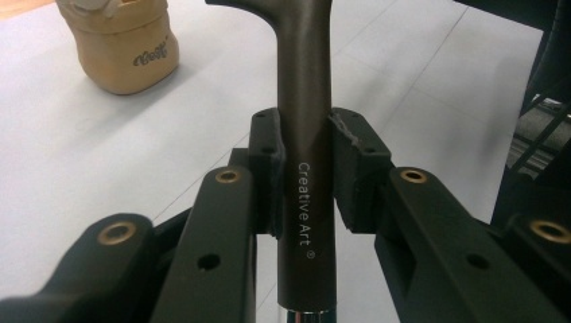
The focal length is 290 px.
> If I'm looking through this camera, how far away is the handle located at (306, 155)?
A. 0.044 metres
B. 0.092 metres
B
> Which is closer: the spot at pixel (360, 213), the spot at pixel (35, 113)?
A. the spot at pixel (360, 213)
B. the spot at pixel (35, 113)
A
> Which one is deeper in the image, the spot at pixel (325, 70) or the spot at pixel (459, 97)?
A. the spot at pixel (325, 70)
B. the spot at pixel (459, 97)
B
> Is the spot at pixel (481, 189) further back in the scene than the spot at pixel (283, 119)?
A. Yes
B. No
A
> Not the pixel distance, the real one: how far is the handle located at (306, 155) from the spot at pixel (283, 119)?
0.015 metres
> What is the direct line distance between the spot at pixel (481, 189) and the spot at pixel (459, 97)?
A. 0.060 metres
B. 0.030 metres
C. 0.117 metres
C
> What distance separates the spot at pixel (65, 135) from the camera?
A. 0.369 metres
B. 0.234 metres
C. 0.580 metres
B
